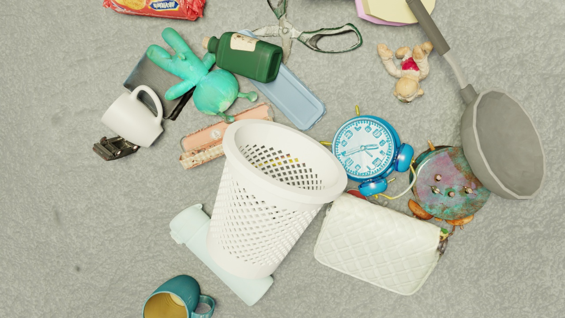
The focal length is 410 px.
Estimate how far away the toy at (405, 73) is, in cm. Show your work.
Endpoints: (405, 46), (405, 102)
Actual span ≈ 9.3 cm
Span in pixels = 102 - 46 = 56 px
Distance = focal length · actual span / span in pixels = 410 · 9.3 / 56 = 68.1 cm
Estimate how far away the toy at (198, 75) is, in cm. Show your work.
Endpoints: (150, 45), (232, 122)
Actual span ≈ 19.3 cm
Span in pixels = √((232 - 150)² + (122 - 45)²) = 112 px
Distance = focal length · actual span / span in pixels = 410 · 19.3 / 112 = 70.7 cm
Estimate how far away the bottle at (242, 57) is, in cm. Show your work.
Endpoints: (203, 41), (279, 67)
Actual span ≈ 13.4 cm
Span in pixels = √((279 - 203)² + (67 - 41)²) = 80 px
Distance = focal length · actual span / span in pixels = 410 · 13.4 / 80 = 68.7 cm
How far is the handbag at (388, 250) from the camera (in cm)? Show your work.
Endpoints: (321, 225), (435, 266)
Actual span ≈ 20.3 cm
Span in pixels = √((435 - 321)² + (266 - 225)²) = 121 px
Distance = focal length · actual span / span in pixels = 410 · 20.3 / 121 = 68.8 cm
